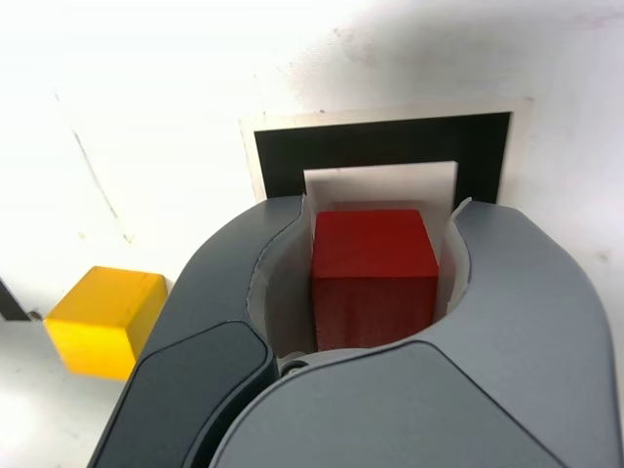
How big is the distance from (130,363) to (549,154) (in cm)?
20.5

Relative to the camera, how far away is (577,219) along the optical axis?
15.8 cm

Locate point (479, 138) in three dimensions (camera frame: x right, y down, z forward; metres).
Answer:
(0.065, -0.036, 0.144)

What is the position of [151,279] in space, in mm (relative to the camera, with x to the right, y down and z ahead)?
(-83, 24, 199)

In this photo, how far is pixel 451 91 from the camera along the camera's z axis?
136 millimetres

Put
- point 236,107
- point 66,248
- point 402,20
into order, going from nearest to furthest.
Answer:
point 402,20, point 236,107, point 66,248

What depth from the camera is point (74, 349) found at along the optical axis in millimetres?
182

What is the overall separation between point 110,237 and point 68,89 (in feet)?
0.239

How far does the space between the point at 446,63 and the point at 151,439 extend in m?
0.137

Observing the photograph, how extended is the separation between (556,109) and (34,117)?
208mm

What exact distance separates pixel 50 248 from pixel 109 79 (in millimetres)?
106

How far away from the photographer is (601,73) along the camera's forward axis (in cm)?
12.7

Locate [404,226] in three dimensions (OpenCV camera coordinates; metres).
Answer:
(0.034, -0.003, 0.138)

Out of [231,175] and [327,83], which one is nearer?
[327,83]

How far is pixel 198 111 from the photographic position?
0.151m

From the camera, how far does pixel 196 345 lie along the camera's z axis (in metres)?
0.072

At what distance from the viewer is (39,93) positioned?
155 millimetres

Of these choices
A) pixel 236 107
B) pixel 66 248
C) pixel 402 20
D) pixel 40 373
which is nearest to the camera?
pixel 402 20

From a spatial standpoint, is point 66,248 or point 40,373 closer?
point 66,248

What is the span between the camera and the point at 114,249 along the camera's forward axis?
0.197m

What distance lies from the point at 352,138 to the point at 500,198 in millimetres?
67

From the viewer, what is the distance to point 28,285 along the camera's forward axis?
8.70 inches

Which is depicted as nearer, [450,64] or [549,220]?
[450,64]
